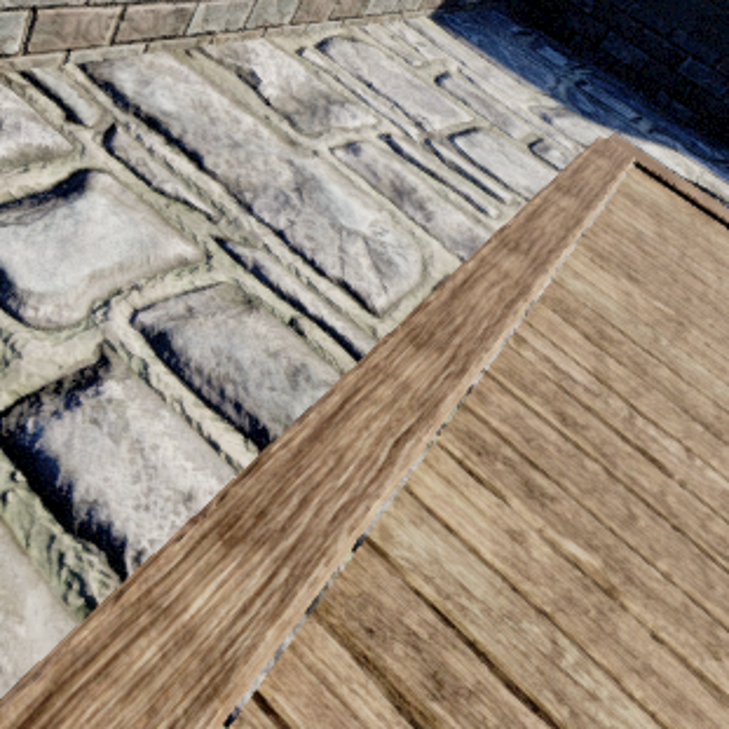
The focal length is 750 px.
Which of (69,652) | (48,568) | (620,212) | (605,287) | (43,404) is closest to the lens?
(69,652)

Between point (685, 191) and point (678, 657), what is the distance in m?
3.07

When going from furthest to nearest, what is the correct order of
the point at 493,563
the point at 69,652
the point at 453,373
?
the point at 453,373, the point at 493,563, the point at 69,652

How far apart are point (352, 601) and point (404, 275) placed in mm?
1061

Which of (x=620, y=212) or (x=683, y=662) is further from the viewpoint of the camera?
(x=620, y=212)

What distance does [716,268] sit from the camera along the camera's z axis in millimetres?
3668

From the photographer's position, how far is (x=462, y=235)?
8.53 feet

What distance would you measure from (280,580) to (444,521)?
48cm

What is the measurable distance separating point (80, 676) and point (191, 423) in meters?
0.51

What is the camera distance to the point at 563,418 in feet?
7.07

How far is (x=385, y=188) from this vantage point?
2.55 metres

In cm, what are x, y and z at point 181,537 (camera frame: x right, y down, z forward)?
(-30, 27, 124)

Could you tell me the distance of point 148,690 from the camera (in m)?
1.07

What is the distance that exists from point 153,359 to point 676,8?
17.9ft

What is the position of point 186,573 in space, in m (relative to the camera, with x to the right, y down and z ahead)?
(-0.28, 0.31, 1.21)

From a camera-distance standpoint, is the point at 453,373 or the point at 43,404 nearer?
the point at 43,404

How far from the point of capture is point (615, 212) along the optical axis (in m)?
3.55

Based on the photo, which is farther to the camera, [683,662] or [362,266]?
[362,266]

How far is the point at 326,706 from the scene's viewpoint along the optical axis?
4.12 ft

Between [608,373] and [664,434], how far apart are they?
21 cm

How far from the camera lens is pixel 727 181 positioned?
5.01 meters

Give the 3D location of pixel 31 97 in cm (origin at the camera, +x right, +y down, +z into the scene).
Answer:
(-91, -72, 184)

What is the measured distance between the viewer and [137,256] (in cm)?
166
